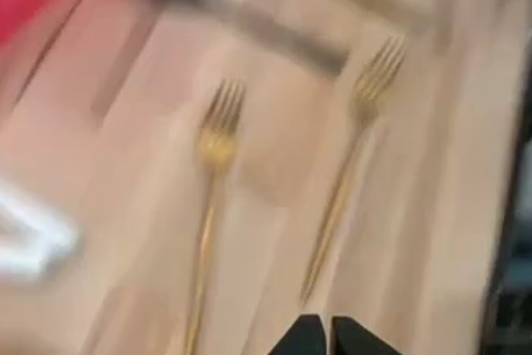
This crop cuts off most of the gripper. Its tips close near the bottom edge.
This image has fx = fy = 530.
how to center the jaws on the fork near (375, 82)? left or right, up or down, how much
[cm] Return JSON. Count right and up as positive.
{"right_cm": 6.5, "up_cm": 3.2}
With 70 cm more along my pointing direction, would I still be short of the fork near (375, 82)? Return JSON.
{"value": false}
